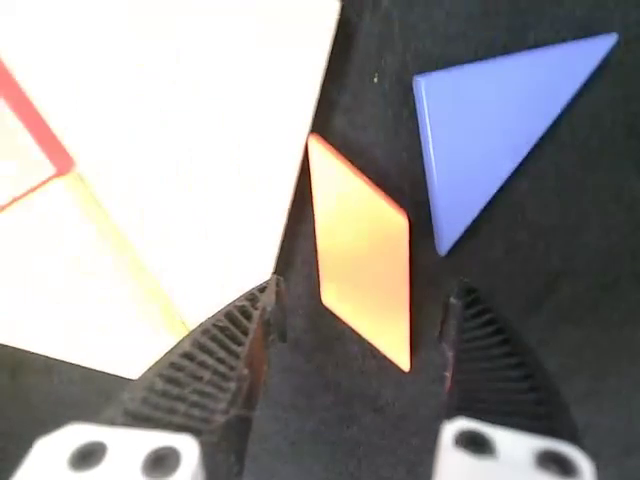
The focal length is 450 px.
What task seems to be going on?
The gripper seems to be picking up or placing flat geometric puzzle pieces.

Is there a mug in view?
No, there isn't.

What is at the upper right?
It is a blue triangular piece.

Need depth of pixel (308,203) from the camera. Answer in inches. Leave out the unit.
5.1

